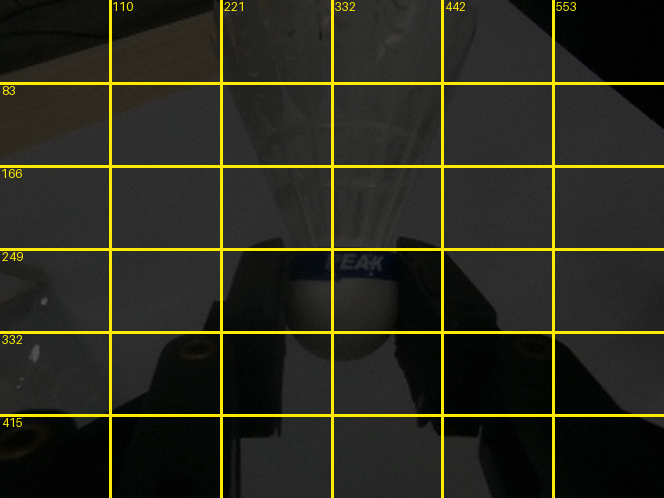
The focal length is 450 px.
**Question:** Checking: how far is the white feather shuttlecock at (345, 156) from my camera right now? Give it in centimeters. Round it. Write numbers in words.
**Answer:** eight centimetres

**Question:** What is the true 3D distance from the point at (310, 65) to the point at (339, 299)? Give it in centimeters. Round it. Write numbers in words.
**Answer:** four centimetres

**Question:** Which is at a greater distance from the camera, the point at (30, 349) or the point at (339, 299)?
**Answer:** the point at (30, 349)

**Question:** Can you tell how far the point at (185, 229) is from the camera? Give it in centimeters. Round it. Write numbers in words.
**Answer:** thirty-one centimetres

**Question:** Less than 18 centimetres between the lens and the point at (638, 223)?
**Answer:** no

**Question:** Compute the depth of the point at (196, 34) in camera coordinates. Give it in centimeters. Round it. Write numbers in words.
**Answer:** forty-four centimetres

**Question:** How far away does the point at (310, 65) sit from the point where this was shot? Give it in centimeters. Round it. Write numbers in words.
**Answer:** seven centimetres

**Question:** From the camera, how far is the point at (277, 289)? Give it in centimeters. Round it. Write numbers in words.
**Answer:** eight centimetres

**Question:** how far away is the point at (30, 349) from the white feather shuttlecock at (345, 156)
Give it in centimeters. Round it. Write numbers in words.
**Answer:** twenty-six centimetres

